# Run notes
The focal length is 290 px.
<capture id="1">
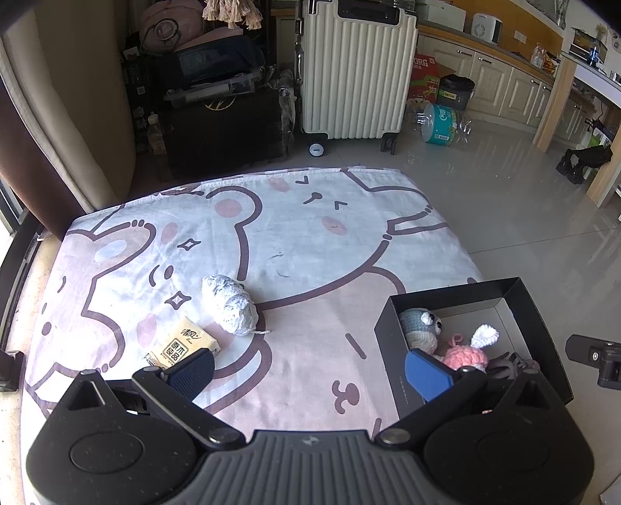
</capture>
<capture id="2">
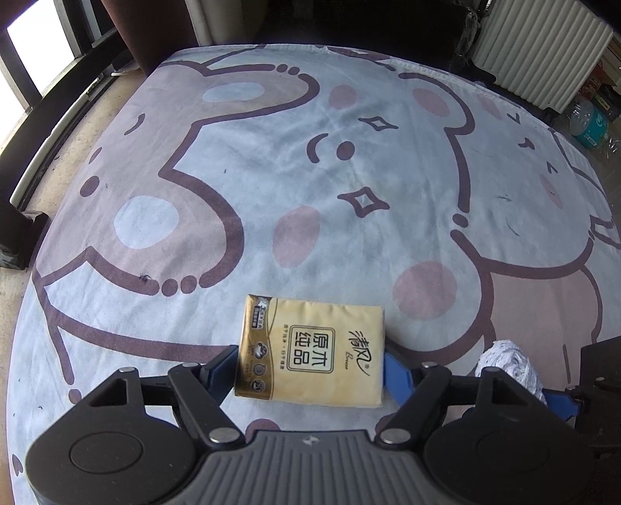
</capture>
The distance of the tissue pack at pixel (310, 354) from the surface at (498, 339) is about 143 mm.
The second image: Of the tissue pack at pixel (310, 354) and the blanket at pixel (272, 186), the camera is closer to the tissue pack.
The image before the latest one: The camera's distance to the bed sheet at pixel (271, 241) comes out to 415 mm.
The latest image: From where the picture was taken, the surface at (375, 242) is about 192 mm away.
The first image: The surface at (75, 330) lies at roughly 313 mm from the camera.
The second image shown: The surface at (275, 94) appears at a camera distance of 248 mm.
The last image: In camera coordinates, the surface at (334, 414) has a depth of 155 mm.
